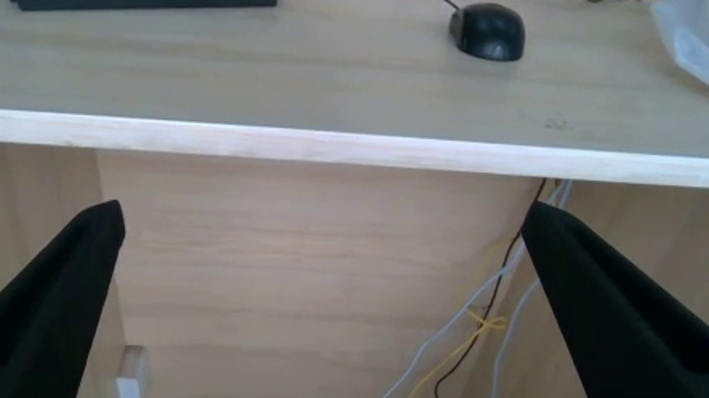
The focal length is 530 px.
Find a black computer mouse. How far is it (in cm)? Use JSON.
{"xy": [487, 26], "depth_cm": 40.9}
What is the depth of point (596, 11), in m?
0.570
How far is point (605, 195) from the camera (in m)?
0.740
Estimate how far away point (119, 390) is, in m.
1.047
